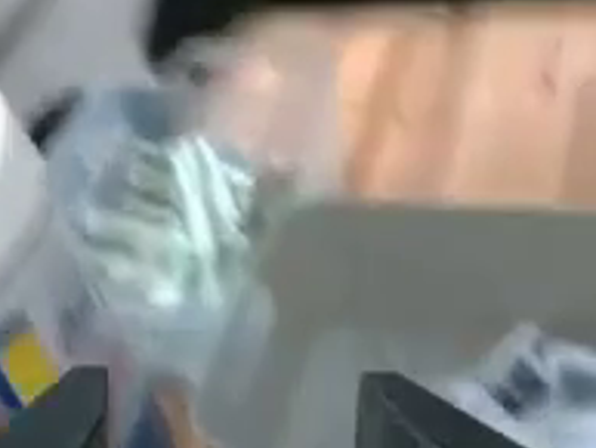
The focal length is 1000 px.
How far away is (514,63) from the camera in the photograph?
2.074 ft

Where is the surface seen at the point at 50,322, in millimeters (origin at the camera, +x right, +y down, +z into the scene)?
(-86, 34, 338)

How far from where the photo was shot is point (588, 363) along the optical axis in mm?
439

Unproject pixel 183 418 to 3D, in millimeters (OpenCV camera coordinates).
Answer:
(-52, 87, 443)

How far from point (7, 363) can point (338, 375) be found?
191 mm

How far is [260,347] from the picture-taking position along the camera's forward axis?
444 millimetres

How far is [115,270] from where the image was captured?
0.53m

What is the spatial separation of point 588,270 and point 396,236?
80 millimetres

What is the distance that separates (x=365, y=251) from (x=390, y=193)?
11.5 centimetres

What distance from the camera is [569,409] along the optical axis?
1.404ft

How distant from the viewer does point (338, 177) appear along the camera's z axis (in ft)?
1.91

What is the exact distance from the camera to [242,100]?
59.2 cm

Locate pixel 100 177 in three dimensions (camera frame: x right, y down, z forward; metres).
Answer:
(-0.115, -0.026, 0.568)

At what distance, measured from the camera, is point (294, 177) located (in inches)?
22.13

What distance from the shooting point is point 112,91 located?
1.917ft

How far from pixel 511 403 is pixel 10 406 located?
0.21m
